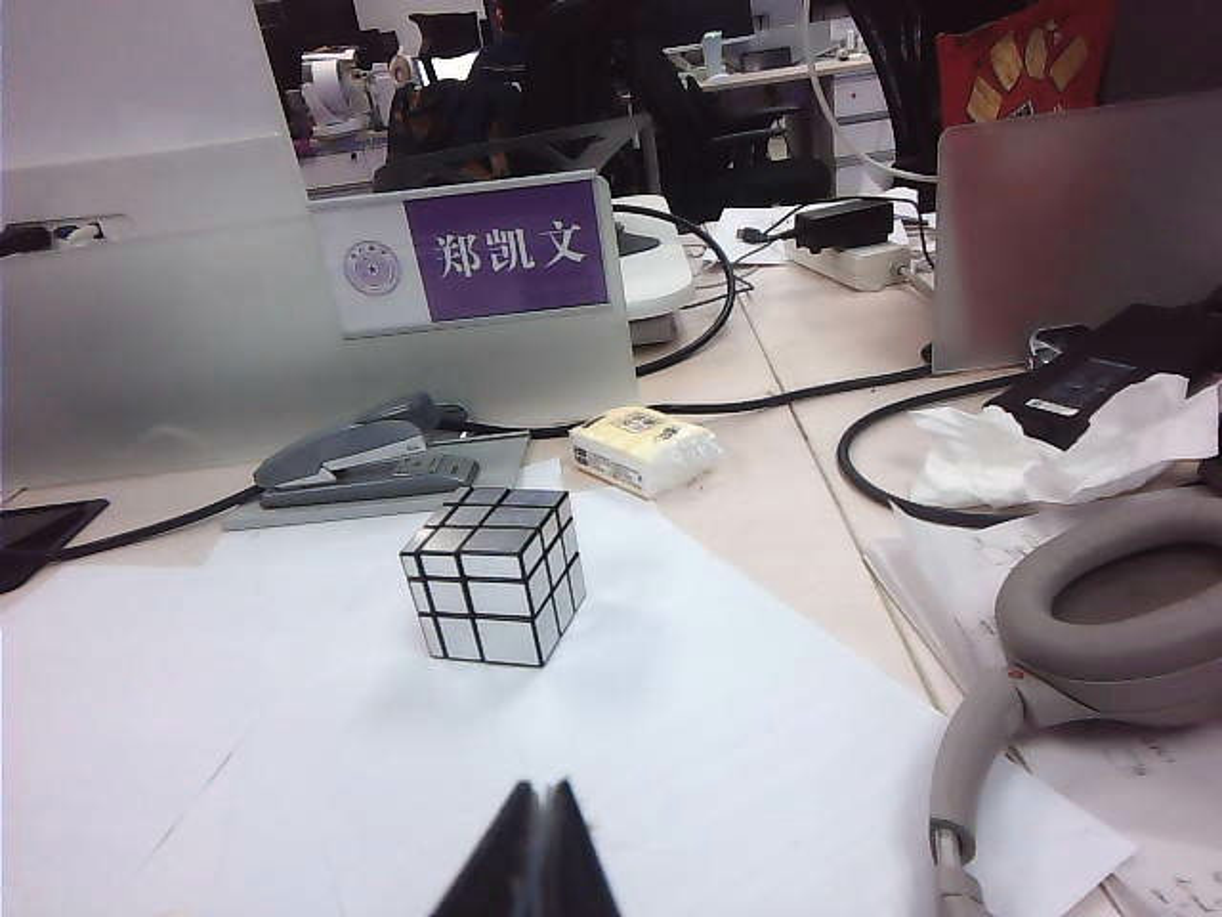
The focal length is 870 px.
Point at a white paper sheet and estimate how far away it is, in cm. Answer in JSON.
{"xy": [476, 746], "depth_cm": 34.3}
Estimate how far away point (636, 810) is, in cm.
30.3
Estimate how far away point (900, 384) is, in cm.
60.7
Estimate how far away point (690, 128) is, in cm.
317.1
